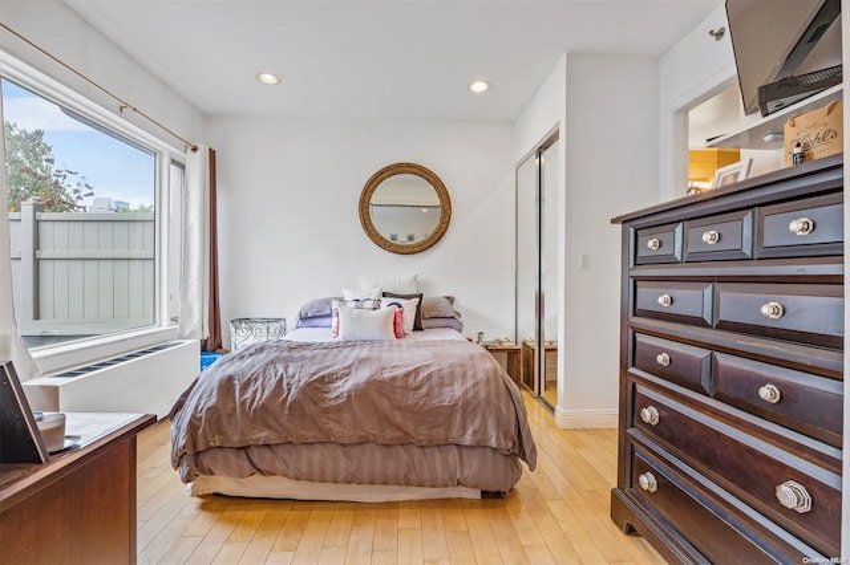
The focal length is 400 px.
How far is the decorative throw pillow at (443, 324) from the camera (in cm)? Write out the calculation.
Edge pixels: (422, 322), (463, 325)
Real size ≈ 36.6 cm
Size in pixels = √((463 - 422)² + (325 - 322)²) = 41 px
Depth = focal length × real size / size in pixels = 400 × 36.6 / 41 = 357.1 cm
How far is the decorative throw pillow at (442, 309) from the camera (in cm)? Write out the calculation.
Edge pixels: (421, 308), (454, 307)
Real size ≈ 30.5 cm
Size in pixels = √((454 - 421)² + (308 - 307)²) = 33 px
Depth = focal length × real size / size in pixels = 400 × 30.5 / 33 = 369.7 cm
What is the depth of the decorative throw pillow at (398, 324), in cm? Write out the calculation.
Edge pixels: (397, 306), (399, 338)
Real size ≈ 24.7 cm
Size in pixels = √((399 - 397)² + (338 - 306)²) = 32 px
Depth = focal length × real size / size in pixels = 400 × 24.7 / 32 = 308.8 cm
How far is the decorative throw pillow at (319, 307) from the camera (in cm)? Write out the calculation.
Edge pixels: (297, 316), (337, 298)
Real size ≈ 39.8 cm
Size in pixels = √((337 - 297)² + (316 - 298)²) = 44 px
Depth = focal length × real size / size in pixels = 400 × 39.8 / 44 = 361.8 cm
